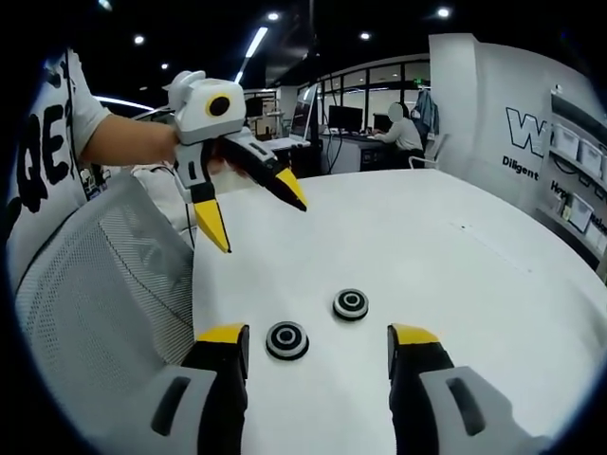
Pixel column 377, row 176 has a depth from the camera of 742mm.
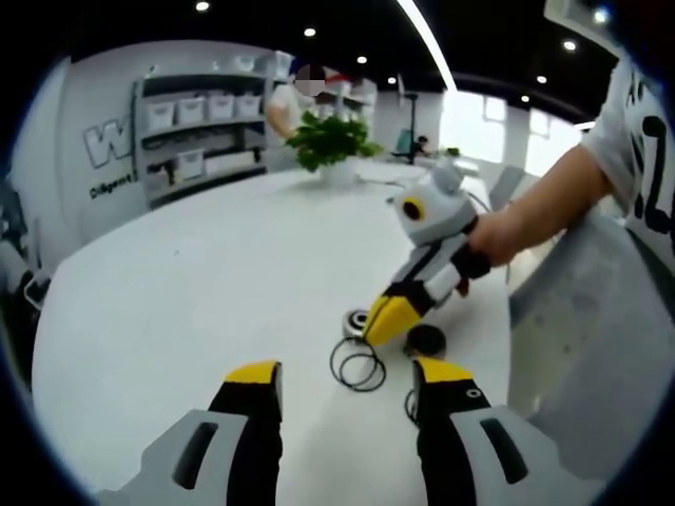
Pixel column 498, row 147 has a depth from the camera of 3692mm.
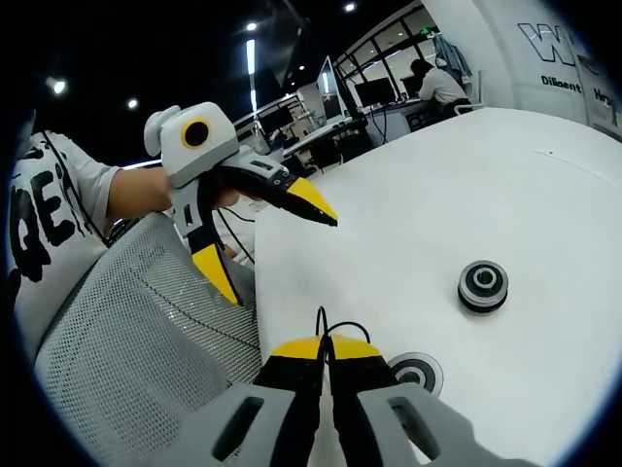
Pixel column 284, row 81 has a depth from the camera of 732mm.
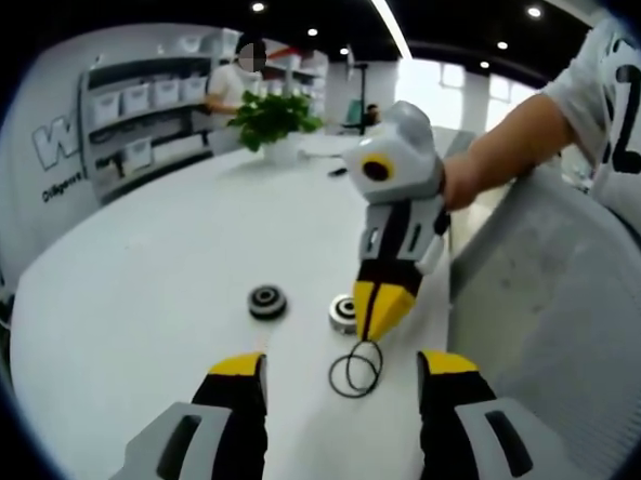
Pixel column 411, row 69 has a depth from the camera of 3856mm.
